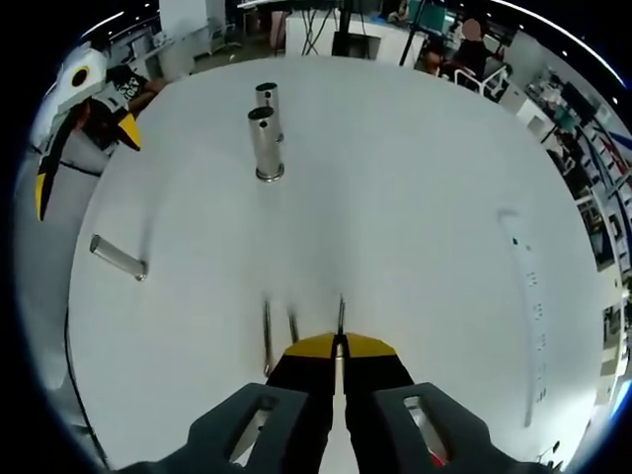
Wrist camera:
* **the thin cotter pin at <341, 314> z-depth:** 13.8 centimeters.
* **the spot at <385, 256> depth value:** 15.9 centimeters.
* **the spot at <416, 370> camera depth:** 12.4 centimeters.
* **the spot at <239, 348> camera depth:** 12.1 centimeters.
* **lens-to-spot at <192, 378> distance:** 10.4 centimeters.
